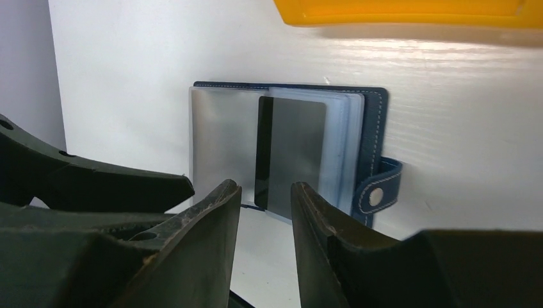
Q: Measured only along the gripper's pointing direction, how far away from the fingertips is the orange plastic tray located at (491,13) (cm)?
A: About 2.6 cm.
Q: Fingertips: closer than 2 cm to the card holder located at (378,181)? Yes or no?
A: No.
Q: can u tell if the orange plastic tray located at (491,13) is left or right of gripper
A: Right.
